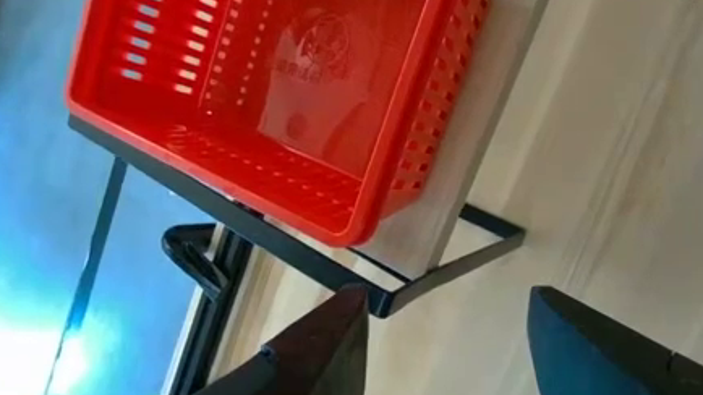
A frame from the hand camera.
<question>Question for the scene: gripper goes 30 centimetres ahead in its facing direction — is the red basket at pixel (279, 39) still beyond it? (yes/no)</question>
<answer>No</answer>
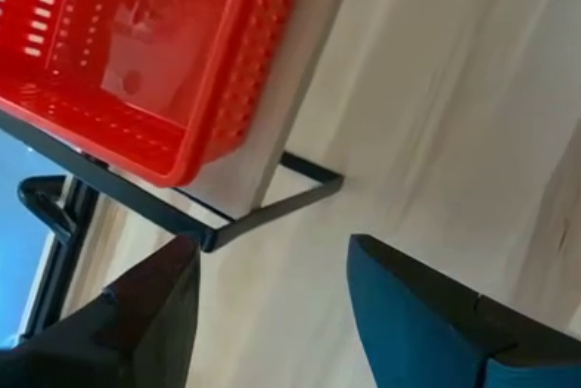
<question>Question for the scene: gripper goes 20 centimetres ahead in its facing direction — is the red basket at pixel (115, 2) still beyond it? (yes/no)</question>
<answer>No</answer>
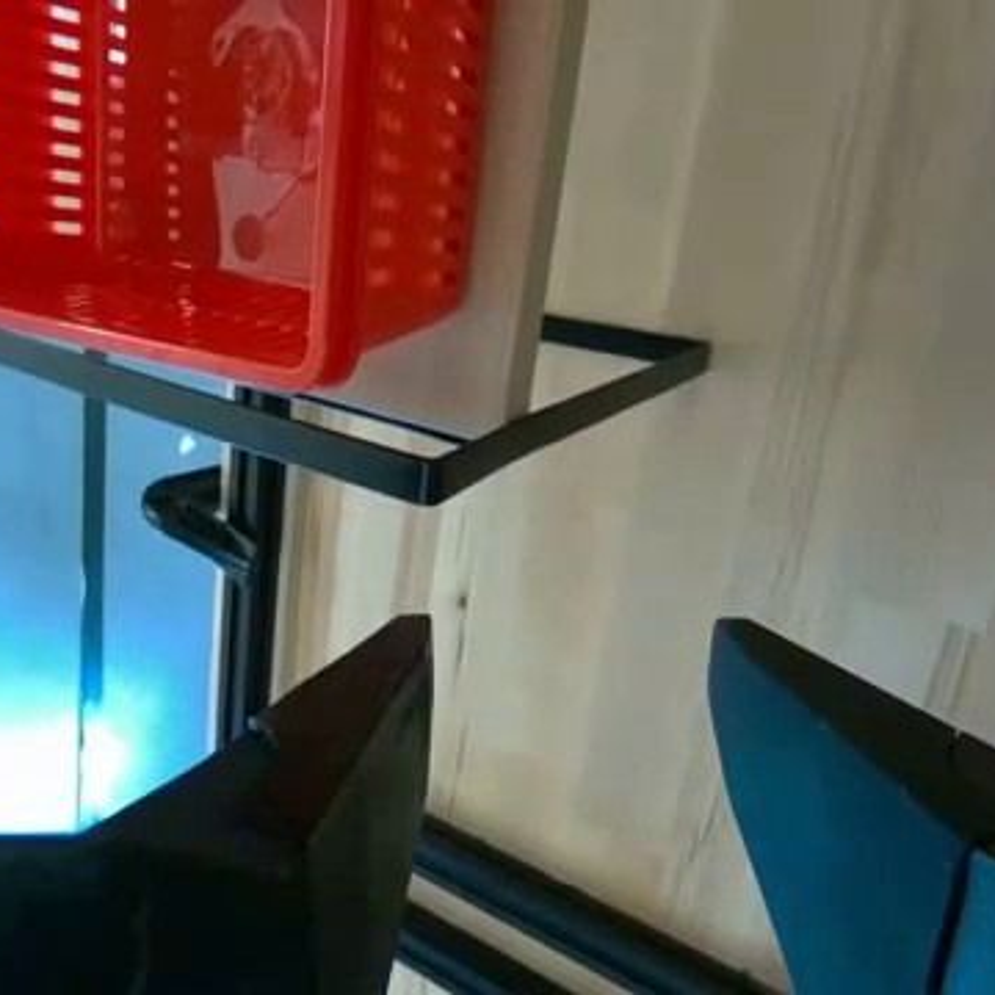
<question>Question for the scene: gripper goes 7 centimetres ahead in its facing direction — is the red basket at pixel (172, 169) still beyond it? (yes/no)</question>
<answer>Yes</answer>
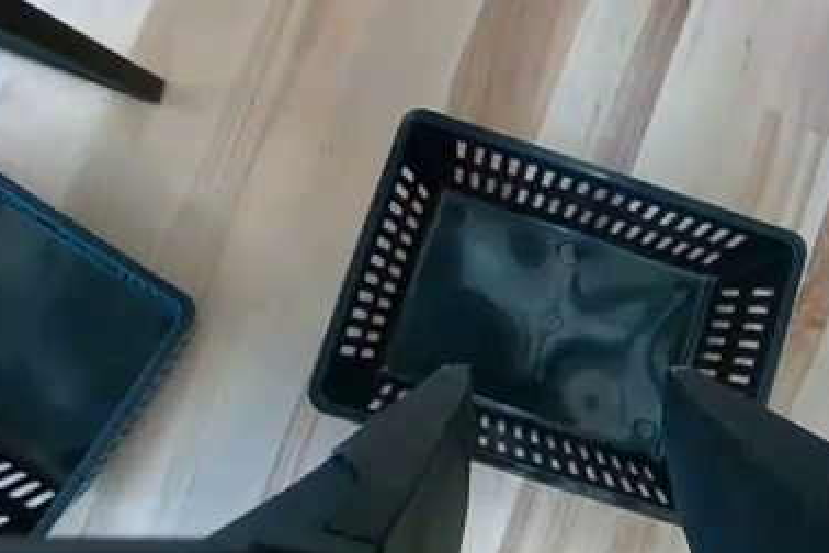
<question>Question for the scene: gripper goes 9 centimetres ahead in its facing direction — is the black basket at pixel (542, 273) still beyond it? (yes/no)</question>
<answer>Yes</answer>
